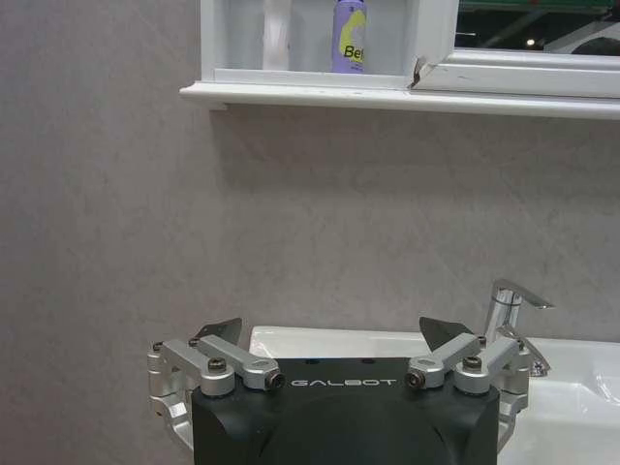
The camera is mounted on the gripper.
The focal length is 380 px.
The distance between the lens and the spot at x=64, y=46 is 58 cm.
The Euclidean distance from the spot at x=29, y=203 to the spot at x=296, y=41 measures 52 cm.
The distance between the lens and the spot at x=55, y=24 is 58 cm.
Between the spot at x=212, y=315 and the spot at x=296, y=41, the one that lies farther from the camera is the spot at x=212, y=315.
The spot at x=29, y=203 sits 64 cm from the camera.
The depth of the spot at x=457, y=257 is 64 cm.
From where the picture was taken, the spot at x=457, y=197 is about 62 cm away.
